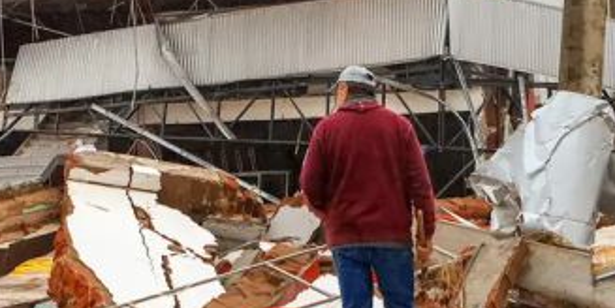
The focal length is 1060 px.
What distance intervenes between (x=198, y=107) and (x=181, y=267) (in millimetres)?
9288

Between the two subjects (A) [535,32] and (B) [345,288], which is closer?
(B) [345,288]

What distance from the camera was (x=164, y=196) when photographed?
943cm

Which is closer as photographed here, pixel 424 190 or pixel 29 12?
pixel 424 190

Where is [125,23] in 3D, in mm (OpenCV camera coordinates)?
(-3369, -2418, 19838)

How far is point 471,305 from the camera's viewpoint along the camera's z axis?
6270 millimetres

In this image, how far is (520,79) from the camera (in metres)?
14.5

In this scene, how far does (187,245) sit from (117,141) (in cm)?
962

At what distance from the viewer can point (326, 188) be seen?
4.78m

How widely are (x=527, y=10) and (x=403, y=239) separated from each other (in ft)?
34.7

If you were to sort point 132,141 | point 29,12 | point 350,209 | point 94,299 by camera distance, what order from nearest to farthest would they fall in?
point 350,209, point 94,299, point 132,141, point 29,12

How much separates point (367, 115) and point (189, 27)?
486 inches

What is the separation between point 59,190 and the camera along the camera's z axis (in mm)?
10428

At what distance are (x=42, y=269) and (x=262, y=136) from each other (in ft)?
29.5

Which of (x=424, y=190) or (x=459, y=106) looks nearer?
(x=424, y=190)

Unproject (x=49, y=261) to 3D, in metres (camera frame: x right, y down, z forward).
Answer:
(-2.29, 0.97, 9.51)

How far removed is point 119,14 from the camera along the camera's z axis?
65.2 ft

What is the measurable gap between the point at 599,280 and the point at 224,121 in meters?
11.7

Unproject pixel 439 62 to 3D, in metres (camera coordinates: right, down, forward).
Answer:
(1.83, -1.26, 14.61)

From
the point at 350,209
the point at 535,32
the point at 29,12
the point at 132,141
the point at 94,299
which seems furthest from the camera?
the point at 29,12

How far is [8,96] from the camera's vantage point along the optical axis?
18.4 metres

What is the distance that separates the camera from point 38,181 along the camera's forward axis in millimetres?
10663

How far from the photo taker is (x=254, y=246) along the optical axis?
337 inches
